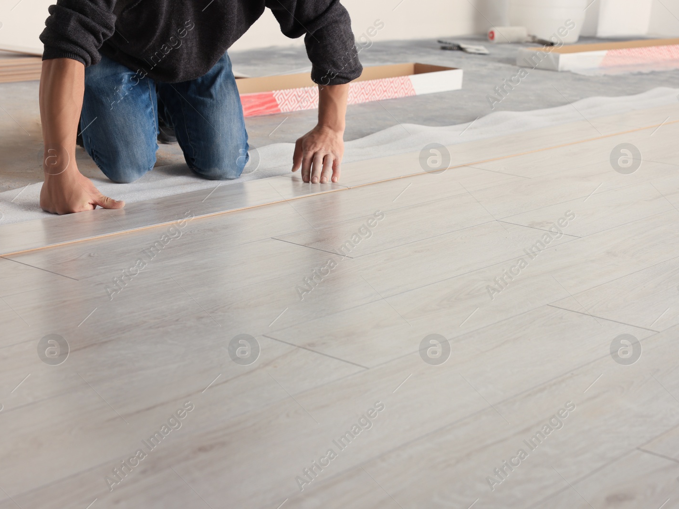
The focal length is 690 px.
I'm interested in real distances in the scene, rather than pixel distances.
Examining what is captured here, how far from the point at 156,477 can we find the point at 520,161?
171 centimetres

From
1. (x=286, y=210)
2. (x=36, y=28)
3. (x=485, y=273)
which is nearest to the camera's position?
(x=485, y=273)

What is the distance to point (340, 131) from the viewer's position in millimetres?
1909

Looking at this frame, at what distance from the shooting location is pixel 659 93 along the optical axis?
3462mm

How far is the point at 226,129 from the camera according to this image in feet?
6.81

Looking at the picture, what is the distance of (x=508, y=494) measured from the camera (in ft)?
2.35

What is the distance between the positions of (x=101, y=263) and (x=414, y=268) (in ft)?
2.01

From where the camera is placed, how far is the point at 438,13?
7378 millimetres

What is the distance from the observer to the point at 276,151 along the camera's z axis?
2.27 m

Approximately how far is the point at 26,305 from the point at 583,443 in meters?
0.90

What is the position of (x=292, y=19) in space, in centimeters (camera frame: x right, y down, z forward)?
(-12, -61, 178)

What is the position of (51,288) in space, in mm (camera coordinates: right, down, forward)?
(-516, 61, 1226)

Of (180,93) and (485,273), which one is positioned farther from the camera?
(180,93)

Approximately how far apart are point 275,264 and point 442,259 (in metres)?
0.33

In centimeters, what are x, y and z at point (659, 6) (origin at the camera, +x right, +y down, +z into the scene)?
(382, -296, 817)

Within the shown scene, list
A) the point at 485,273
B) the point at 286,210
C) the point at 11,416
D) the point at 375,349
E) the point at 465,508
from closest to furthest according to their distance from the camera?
1. the point at 465,508
2. the point at 11,416
3. the point at 375,349
4. the point at 485,273
5. the point at 286,210

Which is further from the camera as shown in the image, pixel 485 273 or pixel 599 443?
pixel 485 273

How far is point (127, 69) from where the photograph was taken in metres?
1.94

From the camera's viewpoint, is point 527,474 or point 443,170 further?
point 443,170

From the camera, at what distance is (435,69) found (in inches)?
157

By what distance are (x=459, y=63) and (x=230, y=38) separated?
3585 mm

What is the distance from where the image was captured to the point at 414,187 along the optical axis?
1894 millimetres

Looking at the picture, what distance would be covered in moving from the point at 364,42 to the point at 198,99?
4.71m
